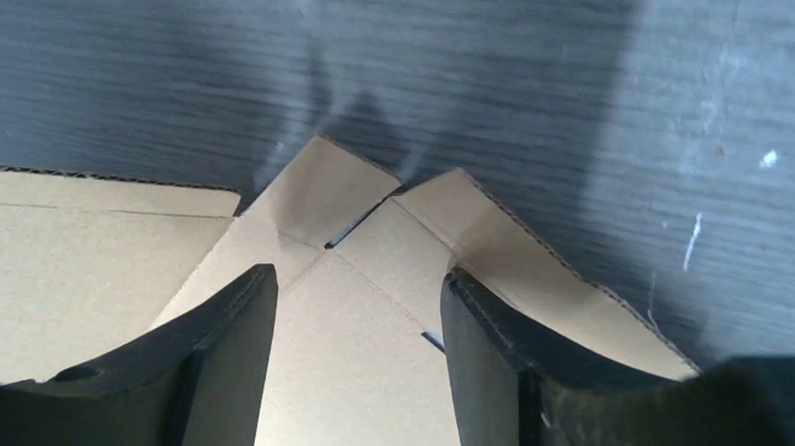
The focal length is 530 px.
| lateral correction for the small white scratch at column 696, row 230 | right 79mm |
